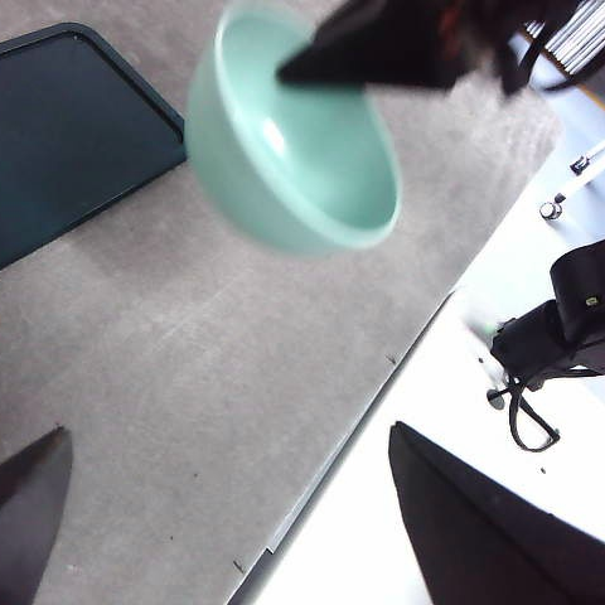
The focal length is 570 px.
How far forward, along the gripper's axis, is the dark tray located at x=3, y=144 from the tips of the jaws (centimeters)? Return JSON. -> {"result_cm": 33.1}
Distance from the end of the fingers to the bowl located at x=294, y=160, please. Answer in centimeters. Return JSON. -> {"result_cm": 27.9}
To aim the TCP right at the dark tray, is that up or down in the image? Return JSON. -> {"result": "up"}
